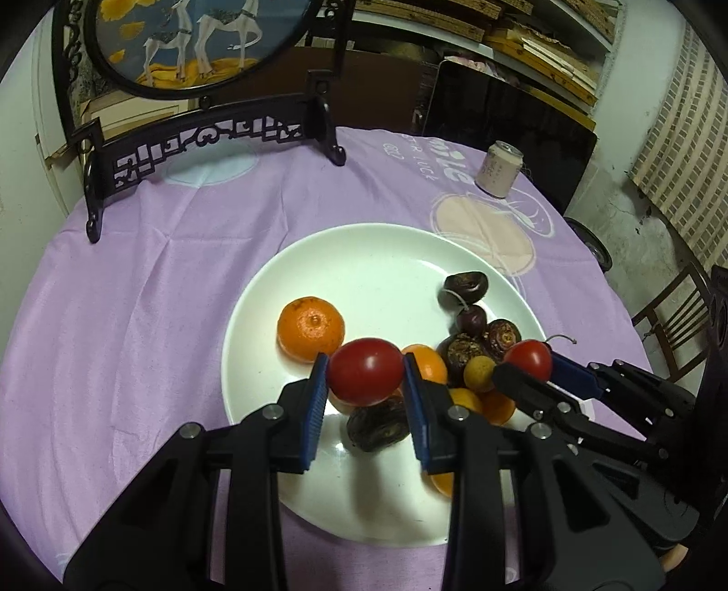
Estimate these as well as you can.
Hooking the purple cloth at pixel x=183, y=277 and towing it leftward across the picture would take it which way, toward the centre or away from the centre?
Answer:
away from the centre
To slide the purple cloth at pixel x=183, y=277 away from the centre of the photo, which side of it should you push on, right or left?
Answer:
right
